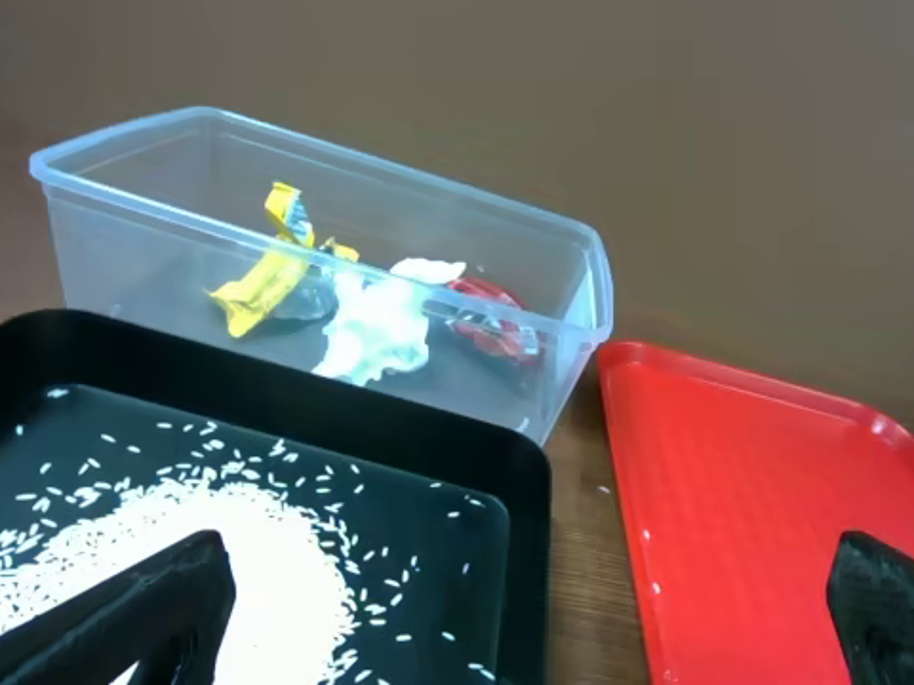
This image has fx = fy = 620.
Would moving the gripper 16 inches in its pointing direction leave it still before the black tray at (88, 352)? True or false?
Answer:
false
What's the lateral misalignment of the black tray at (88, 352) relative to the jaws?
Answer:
226 millimeters to the left
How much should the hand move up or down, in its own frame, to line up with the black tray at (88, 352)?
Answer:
68 millimeters down
